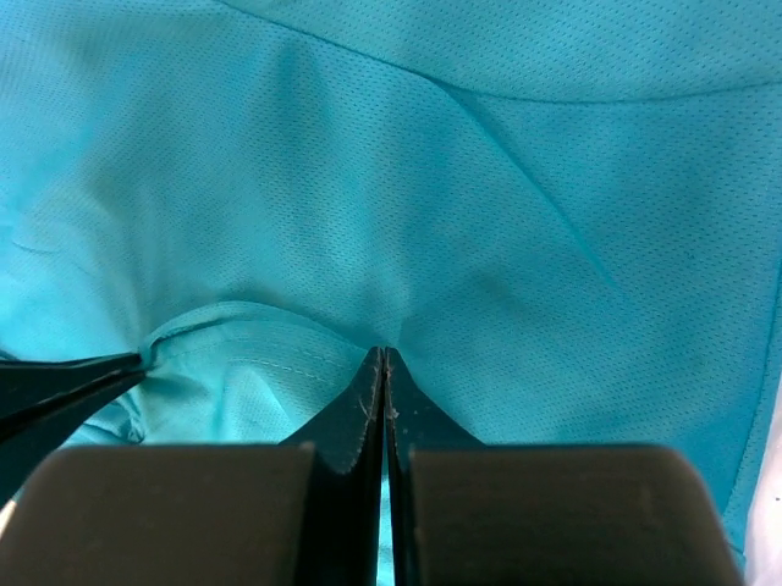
Input: State the lateral offset of the teal cloth at (x=522, y=194) with respect to the gripper tips.
A. left 38 mm B. right 38 mm
Output: B
Input: What is the forward (approach-axis) distance from the jaw tips to the teal cloth at (x=522, y=194), in mm?
Output: 23 mm
